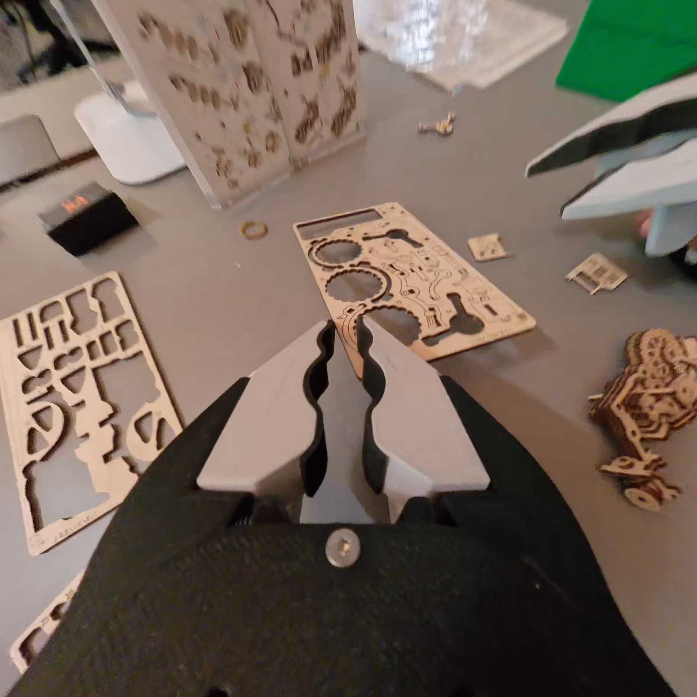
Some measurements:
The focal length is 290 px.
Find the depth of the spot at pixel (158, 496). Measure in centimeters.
6.2 cm
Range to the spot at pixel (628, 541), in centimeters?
15.5 cm
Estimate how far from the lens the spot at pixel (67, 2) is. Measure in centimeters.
185.9 cm
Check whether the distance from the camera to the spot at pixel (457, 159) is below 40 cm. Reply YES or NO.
YES
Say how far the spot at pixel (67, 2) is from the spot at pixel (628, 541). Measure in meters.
3.457 m
